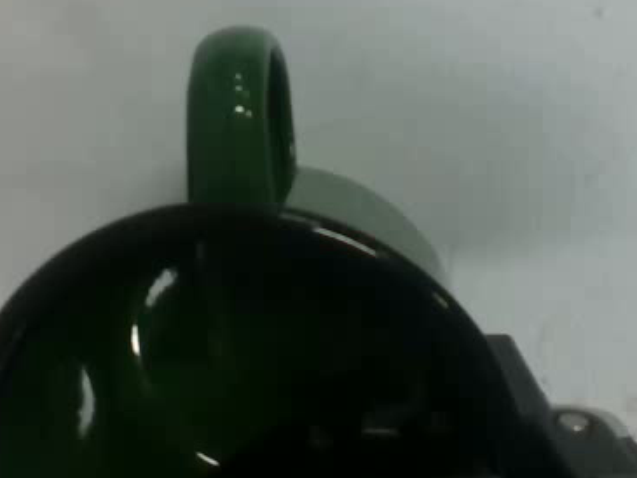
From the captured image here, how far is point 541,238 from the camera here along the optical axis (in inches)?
9.86

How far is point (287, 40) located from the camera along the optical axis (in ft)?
0.825

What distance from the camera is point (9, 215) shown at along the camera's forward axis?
0.263m

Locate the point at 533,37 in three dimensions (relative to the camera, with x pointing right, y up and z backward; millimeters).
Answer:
(50, 47, -246)

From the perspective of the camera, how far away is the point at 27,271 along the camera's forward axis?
26.5 centimetres

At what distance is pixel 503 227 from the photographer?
25.1 cm

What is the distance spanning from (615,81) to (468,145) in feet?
0.118

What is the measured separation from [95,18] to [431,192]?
0.092m

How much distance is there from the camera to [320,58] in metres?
0.251

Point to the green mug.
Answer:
[231, 375]

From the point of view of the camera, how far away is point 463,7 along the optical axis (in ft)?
0.808

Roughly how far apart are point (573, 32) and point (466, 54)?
2.5cm

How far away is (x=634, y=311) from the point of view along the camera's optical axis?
0.250m

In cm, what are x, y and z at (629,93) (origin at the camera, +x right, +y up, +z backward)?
(7.1, 3.4, -24.5)

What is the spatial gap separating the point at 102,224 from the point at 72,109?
2.9 cm
